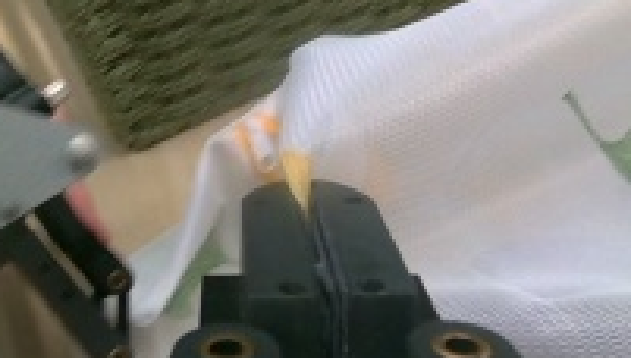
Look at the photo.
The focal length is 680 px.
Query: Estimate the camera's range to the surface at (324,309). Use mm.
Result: 82 mm.
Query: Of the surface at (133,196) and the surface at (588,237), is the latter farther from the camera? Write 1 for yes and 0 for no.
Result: 0
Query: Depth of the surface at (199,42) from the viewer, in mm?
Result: 300 mm.
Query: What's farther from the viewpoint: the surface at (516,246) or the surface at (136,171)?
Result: The surface at (136,171).
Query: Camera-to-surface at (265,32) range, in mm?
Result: 314 mm.
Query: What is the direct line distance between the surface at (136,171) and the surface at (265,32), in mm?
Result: 87 mm.
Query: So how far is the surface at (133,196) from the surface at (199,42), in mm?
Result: 75 mm.
